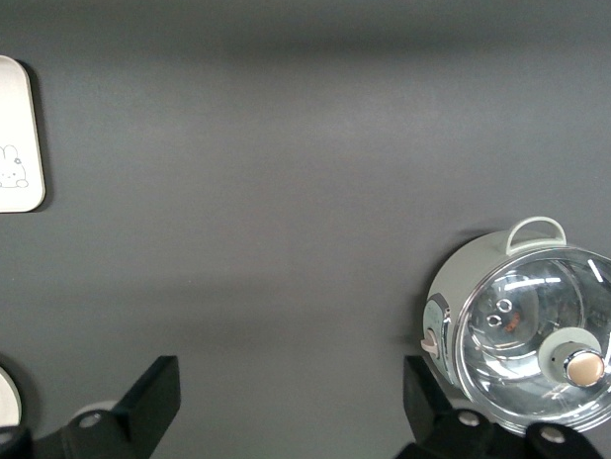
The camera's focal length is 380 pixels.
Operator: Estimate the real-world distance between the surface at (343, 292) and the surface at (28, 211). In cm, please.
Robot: 49.7 cm
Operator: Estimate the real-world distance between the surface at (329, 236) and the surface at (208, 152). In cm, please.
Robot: 21.8 cm
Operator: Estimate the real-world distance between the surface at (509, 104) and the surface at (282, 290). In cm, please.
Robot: 42.9 cm
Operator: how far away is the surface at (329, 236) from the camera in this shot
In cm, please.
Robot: 57.7 cm
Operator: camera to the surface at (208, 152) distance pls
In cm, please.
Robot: 56.3 cm
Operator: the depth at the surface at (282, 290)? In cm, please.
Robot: 59.1 cm
